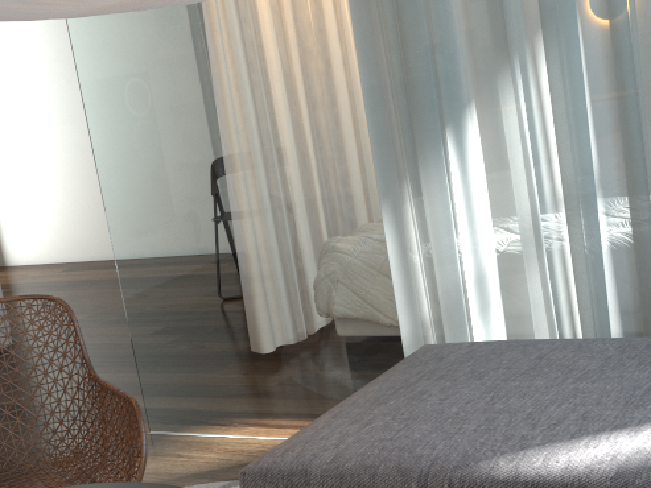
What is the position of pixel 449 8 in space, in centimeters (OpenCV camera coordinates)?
(36, -68, 335)

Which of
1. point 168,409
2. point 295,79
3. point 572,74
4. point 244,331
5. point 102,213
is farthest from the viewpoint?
point 102,213

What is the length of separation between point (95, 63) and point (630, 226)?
1944 millimetres

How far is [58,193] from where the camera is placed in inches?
350

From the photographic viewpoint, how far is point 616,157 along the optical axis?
3.20m

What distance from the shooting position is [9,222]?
923cm

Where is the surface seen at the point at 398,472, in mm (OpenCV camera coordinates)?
(152, 478, 2435)

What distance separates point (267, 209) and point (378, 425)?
1.33m

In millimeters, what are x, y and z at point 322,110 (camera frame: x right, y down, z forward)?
(-8, -419, 3648)

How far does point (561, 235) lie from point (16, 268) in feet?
21.6

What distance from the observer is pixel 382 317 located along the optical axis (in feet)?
12.2

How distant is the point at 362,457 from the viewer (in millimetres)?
2518

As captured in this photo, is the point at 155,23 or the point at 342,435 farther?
the point at 155,23

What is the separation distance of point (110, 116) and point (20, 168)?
5.18 meters

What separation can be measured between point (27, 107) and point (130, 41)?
513cm

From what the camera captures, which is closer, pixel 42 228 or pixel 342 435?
pixel 342 435

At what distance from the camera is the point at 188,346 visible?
4163 millimetres

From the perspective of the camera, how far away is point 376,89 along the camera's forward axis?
11.6ft

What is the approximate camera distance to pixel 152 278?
4176 millimetres

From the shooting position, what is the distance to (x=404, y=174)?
355 centimetres

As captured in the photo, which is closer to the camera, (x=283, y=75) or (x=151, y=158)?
(x=283, y=75)

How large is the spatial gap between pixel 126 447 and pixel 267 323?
0.84 metres

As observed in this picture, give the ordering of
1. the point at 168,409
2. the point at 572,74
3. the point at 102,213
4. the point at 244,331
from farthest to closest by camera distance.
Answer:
the point at 102,213
the point at 168,409
the point at 244,331
the point at 572,74
